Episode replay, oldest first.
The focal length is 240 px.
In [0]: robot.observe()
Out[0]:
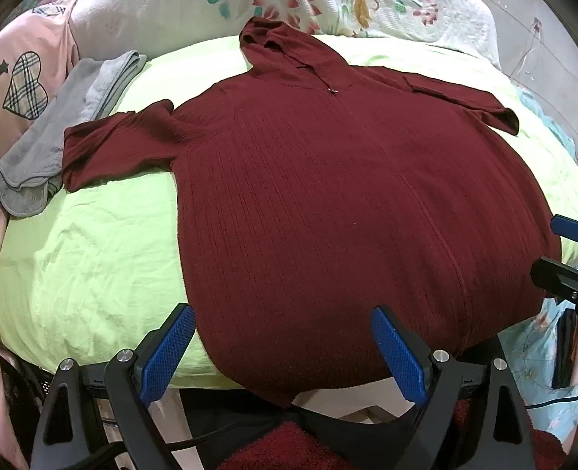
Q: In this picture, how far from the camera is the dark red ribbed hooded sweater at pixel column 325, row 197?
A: 22.2 cm.
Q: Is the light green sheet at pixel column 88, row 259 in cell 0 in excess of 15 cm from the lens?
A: Yes.
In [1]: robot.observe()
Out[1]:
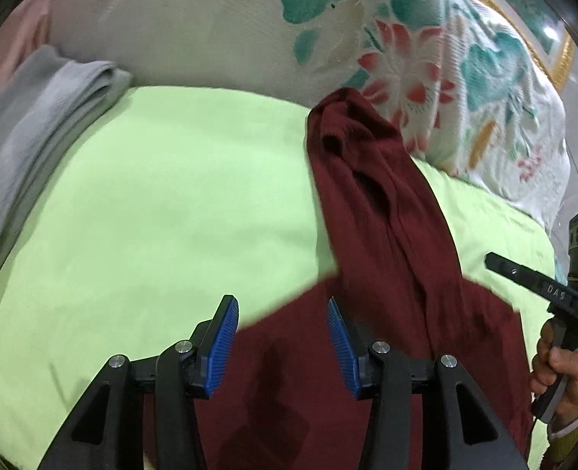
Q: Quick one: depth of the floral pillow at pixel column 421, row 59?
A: 22.1 cm.
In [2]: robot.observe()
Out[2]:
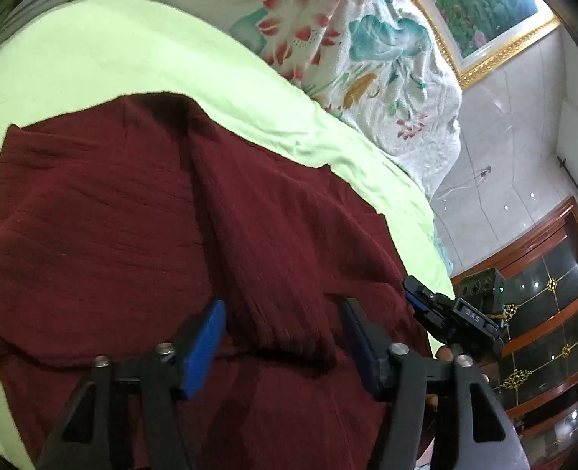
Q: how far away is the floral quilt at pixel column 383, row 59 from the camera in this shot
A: 41.4 cm.
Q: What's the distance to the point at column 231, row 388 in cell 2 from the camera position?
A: 12.2 cm.
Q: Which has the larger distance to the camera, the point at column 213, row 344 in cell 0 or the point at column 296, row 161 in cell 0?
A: The point at column 296, row 161 in cell 0.
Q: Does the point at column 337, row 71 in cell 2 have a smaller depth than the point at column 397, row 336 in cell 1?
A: No.
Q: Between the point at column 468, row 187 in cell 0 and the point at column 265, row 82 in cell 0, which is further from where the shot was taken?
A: The point at column 265, row 82 in cell 0.
